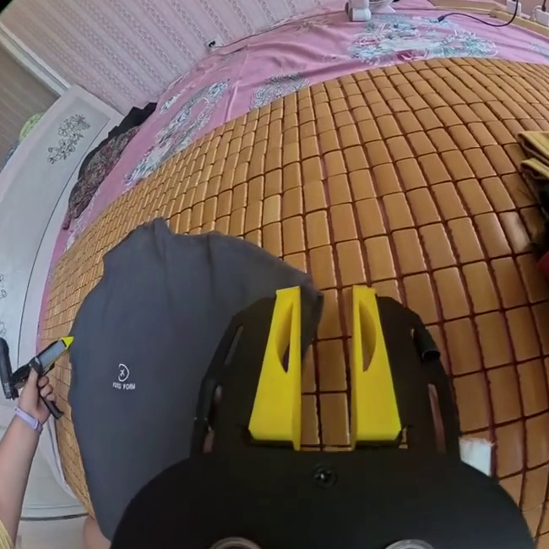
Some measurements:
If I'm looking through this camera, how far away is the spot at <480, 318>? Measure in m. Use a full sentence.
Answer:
The camera sees the spot at <480, 318> at a depth of 0.104 metres.
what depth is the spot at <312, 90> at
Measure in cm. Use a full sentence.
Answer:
The spot at <312, 90> has a depth from the camera of 27.7 centimetres.
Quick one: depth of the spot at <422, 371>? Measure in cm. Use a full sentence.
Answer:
The spot at <422, 371> has a depth from the camera of 6.3 centimetres.
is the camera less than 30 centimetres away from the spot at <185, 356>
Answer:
Yes.
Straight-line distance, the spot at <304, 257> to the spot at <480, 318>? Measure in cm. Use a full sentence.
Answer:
The distance separating the spot at <304, 257> and the spot at <480, 318> is roughly 13.1 centimetres.
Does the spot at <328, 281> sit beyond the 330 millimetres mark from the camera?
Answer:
No.
